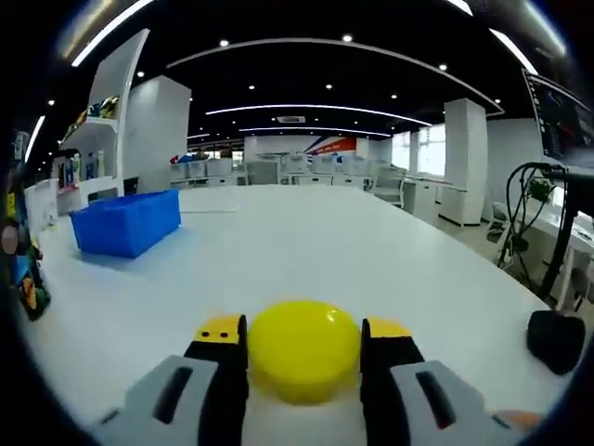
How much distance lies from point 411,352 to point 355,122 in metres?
6.939

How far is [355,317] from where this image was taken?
0.149m

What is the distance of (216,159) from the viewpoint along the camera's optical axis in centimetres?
237.6

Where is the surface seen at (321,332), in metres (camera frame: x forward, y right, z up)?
(0.086, 0.007, -0.054)

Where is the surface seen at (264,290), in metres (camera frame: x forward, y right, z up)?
(0.186, -0.043, -0.067)

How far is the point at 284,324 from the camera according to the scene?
0.090 meters

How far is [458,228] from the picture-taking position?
115.30 inches

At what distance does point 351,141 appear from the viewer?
5938 mm

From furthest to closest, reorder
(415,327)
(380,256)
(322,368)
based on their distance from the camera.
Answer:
(380,256), (415,327), (322,368)

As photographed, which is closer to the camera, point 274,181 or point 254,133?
point 274,181

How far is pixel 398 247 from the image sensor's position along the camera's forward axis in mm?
286

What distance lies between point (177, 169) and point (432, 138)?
19.326 feet

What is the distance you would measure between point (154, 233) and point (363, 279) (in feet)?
1.123

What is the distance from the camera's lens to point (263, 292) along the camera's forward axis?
0.183 meters

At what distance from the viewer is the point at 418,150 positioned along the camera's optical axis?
4922 millimetres

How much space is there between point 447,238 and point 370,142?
6.522 meters

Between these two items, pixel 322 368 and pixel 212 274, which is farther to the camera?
pixel 212 274
